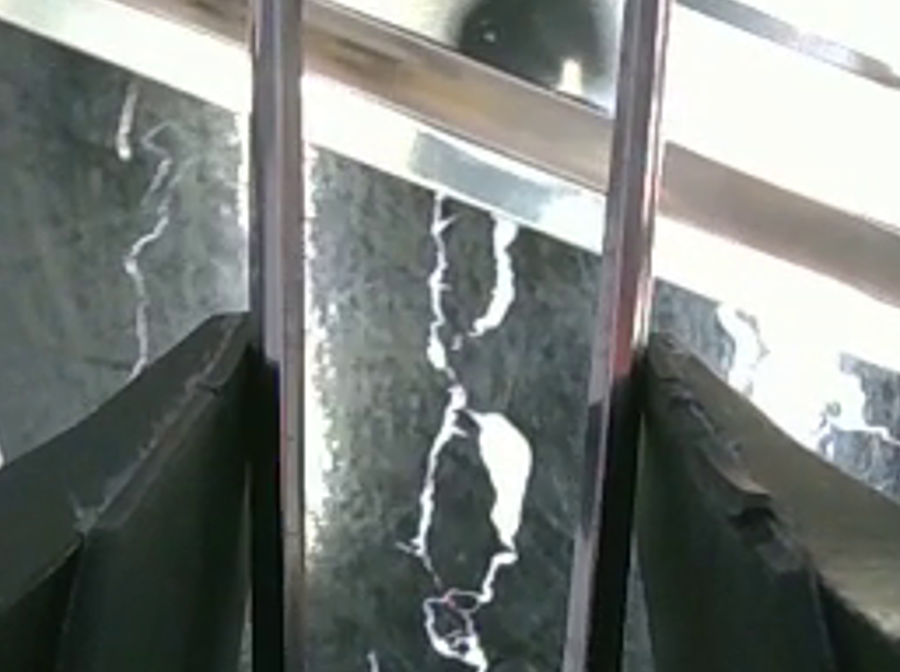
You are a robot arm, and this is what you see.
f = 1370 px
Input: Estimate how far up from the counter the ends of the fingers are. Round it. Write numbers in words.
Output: eight centimetres
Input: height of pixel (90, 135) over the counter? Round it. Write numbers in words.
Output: zero centimetres
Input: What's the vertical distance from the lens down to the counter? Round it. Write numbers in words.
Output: twenty-two centimetres
